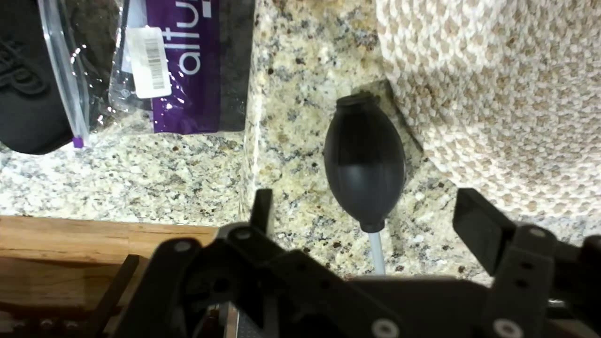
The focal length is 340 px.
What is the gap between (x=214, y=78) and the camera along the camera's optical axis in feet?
0.98

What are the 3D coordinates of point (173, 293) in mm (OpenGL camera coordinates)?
(-33, -32, -88)

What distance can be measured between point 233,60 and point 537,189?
0.28m

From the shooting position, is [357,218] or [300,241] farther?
[300,241]

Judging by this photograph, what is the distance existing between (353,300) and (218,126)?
269 millimetres

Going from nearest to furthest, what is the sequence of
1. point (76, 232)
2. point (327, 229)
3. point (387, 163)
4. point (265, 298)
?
point (265, 298) < point (387, 163) < point (327, 229) < point (76, 232)

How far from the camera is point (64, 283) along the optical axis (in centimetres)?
135.4

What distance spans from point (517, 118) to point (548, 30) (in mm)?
63

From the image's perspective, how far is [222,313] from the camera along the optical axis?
1.44 m

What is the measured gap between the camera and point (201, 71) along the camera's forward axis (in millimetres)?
288

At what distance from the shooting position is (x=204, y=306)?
11.2cm

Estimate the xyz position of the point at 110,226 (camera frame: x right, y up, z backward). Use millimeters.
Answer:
(-725, -214, -1298)

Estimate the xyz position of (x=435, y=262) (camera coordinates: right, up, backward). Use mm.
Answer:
(119, -83, -307)

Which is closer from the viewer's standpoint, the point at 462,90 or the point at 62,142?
the point at 462,90

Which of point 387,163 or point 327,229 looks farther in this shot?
point 327,229

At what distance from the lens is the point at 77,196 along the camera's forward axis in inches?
14.22

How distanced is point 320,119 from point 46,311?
5.454 ft

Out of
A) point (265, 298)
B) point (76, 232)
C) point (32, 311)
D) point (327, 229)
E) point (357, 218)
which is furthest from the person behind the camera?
point (32, 311)

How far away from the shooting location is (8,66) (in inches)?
10.27

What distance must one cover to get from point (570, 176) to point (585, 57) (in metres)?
0.10

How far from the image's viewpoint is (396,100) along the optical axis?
248mm

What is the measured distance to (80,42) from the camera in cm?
27.4

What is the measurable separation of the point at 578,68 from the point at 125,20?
33.5 centimetres
